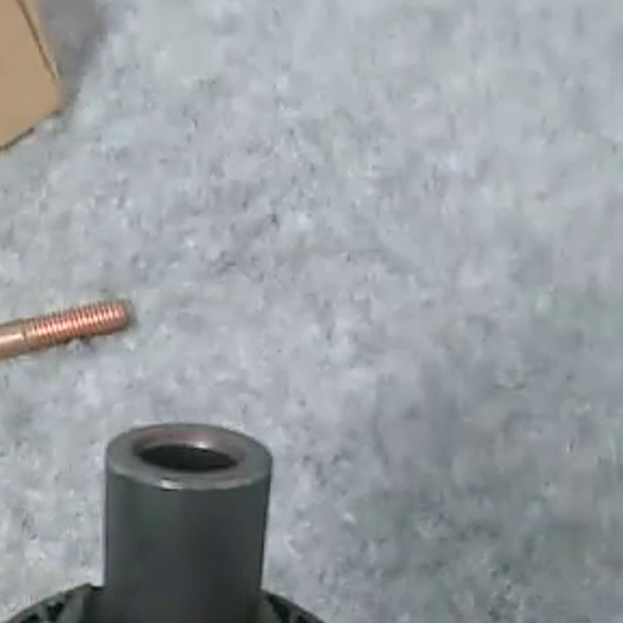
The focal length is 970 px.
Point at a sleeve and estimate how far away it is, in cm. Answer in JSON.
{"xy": [184, 567], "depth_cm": 11.5}
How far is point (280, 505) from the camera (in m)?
0.255
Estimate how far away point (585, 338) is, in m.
0.259
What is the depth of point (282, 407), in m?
0.267
